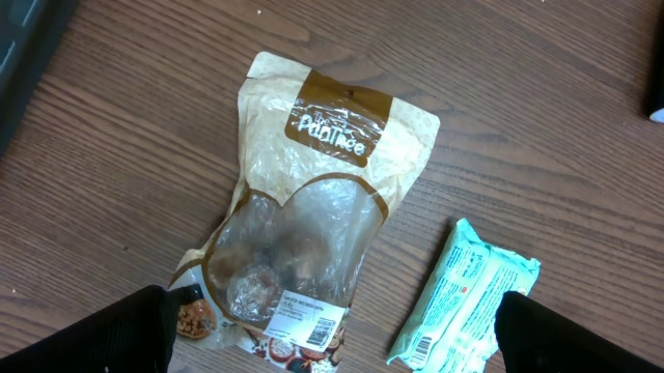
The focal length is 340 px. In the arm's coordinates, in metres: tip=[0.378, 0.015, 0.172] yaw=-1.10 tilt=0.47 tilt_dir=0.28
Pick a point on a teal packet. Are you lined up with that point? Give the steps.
Teal packet: at (446, 343)
Spot straight below the gripper: (312, 235)
Offset right in the picture ≈ 0.106 m
Offset up in the picture ≈ -0.088 m
Picture right, in the arm's axes = (cos(yaw), sin(yaw)) = (cos(-1.10), sin(-1.10)) = (0.454, -0.891)
Picture up, in the arm's axes = (-sin(yaw), cos(yaw)) = (0.891, 0.454)
Move = offset right * picture right + offset up * picture up = 0.106 * (0.454, -0.891) + (-0.088) * (0.891, 0.454) = (-0.030, -0.134) m
Target = tip + move = (0.378, 0.015) + (-0.030, -0.134) = (0.348, -0.119) m
Distance to move = sqrt((-0.030)^2 + (-0.134)^2) = 0.137 m
Lined up (within 0.02 m)? 0.137 >= 0.02, so no
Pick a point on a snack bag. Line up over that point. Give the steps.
Snack bag: at (337, 140)
Spot straight below the gripper: (312, 235)
Offset right in the picture ≈ 0.019 m
Offset up in the picture ≈ 0.070 m
Picture right, in the arm's axes = (cos(yaw), sin(yaw)) = (cos(-1.10), sin(-1.10)) = (0.454, -0.891)
Picture up, in the arm's axes = (-sin(yaw), cos(yaw)) = (0.891, 0.454)
Move = offset right * picture right + offset up * picture up = 0.019 * (0.454, -0.891) + 0.070 * (0.891, 0.454) = (0.071, 0.015) m
Target = tip + move = (0.378, 0.015) + (0.071, 0.015) = (0.449, 0.030) m
Distance to move = sqrt(0.071^2 + 0.015^2) = 0.073 m
Already lined up (within 0.02 m)? 0.073 >= 0.02, so no
